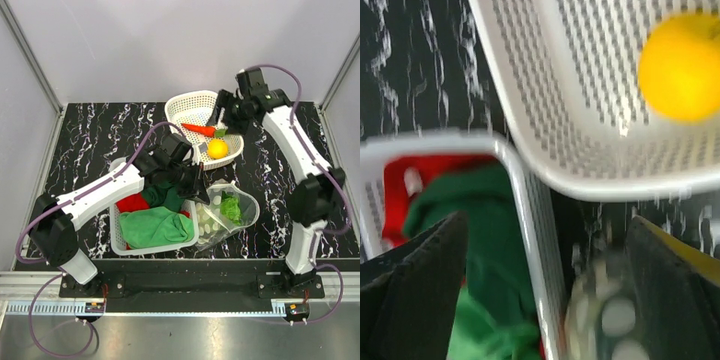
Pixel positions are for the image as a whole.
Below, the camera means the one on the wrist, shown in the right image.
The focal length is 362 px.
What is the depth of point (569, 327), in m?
0.35
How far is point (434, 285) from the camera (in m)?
0.11
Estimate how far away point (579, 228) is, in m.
0.41
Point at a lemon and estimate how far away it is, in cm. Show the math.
Location: (696, 66)
Endpoints: (682, 122), (707, 13)
Size in pixels = √((707 - 682)² + (122 - 13)²) = 112 px
Real size ≈ 7.4 cm
Distance from the camera = focal length · real size / size in pixels = 362 · 7.4 / 112 = 23.9 cm
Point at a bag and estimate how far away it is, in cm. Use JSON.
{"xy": [613, 337], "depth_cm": 27.8}
